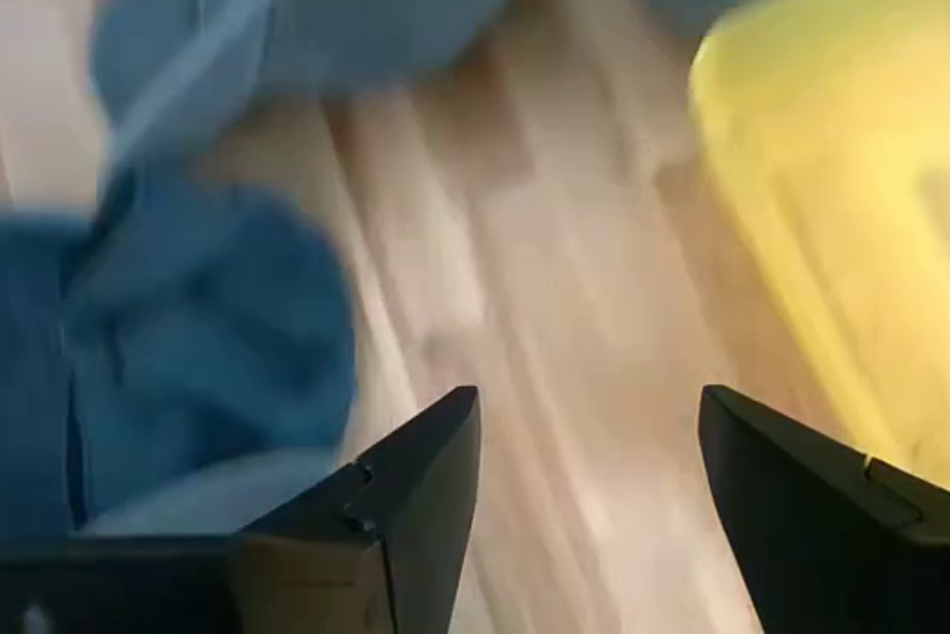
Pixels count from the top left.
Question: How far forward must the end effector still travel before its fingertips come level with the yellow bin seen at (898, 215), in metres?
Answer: Estimated 0.137 m.

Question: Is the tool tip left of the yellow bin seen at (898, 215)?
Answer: yes

